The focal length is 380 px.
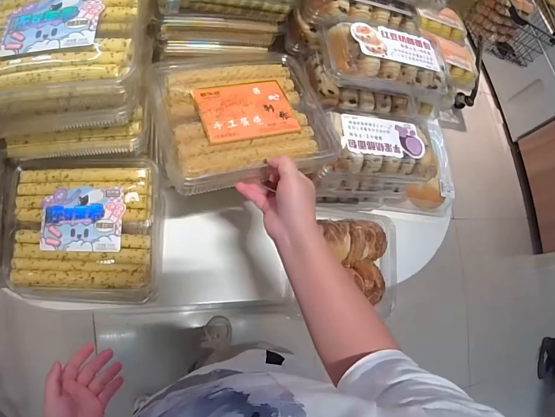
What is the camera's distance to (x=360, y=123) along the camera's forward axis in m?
0.563

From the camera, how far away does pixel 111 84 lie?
36.4cm

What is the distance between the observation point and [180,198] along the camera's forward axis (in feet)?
2.414

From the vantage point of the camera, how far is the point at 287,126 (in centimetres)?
49.8

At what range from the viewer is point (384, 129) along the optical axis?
57.1 cm

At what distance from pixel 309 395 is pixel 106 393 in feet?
0.972

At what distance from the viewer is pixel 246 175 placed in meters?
0.492

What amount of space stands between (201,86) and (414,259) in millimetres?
636

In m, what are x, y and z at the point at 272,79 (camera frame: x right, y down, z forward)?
(-0.003, -0.191, 0.540)

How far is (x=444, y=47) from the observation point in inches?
27.54

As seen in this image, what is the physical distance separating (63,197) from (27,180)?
0.070 meters

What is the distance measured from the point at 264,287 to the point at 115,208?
0.336m

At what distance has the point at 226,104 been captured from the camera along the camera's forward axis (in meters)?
0.483

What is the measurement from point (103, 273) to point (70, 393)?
0.173m

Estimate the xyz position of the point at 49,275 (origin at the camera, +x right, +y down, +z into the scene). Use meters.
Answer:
(-0.315, 0.086, 0.450)

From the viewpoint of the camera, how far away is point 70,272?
46.0cm

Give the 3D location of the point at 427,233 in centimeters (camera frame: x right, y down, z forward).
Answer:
(36.7, 5.1, 87.3)

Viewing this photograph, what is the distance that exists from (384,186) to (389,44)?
26.5cm
